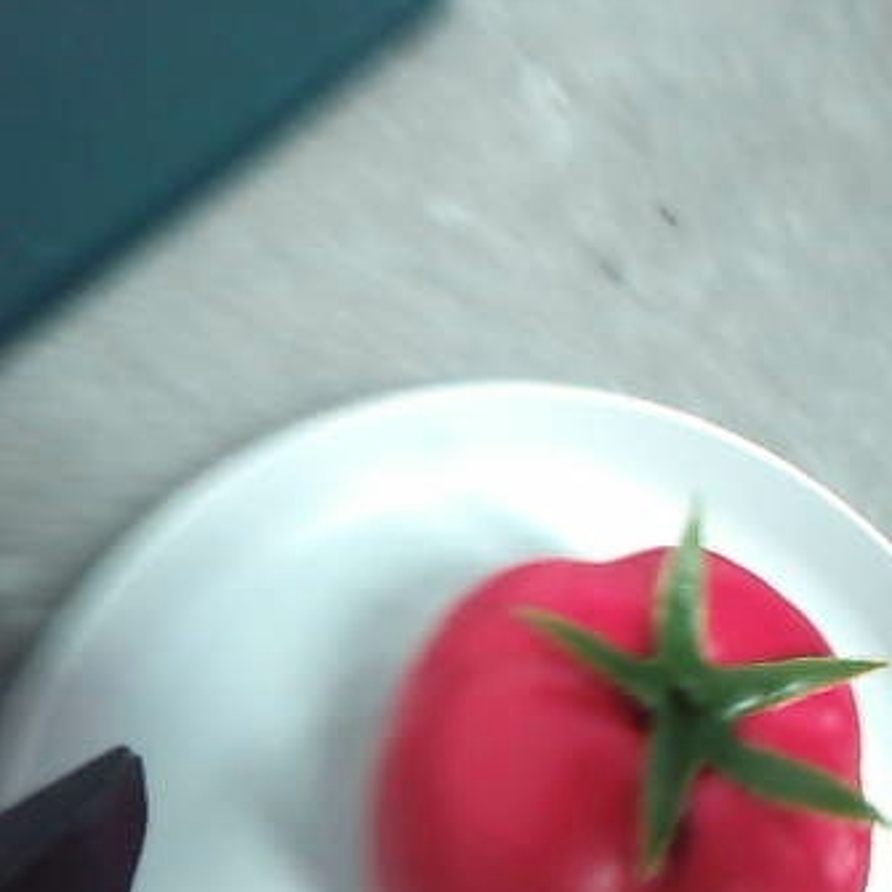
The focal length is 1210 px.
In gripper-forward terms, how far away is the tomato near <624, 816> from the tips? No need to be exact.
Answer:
I'd say 3 centimeters.
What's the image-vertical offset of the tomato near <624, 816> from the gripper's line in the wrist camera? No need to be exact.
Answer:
3 centimeters down relative to the gripper axis.
